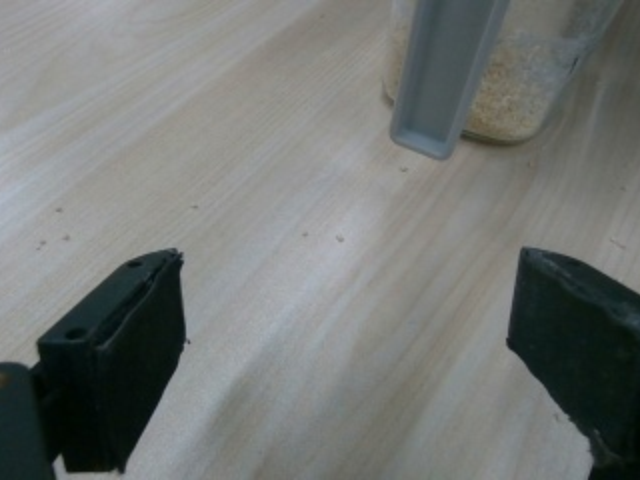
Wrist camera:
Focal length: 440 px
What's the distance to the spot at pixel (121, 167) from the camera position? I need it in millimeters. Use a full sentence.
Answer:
The distance from the camera to the spot at pixel (121, 167) is 169 mm.
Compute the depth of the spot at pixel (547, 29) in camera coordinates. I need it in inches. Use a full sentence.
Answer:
The depth of the spot at pixel (547, 29) is 5.3 in.
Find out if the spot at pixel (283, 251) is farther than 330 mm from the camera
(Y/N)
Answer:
N
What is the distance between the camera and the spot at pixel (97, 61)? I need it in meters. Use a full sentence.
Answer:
Relative to the camera, the spot at pixel (97, 61) sits at a depth of 0.205 m.
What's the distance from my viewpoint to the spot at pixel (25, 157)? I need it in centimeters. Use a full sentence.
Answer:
The range from the camera to the spot at pixel (25, 157) is 17.1 cm.
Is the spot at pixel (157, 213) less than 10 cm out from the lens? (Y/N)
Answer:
N
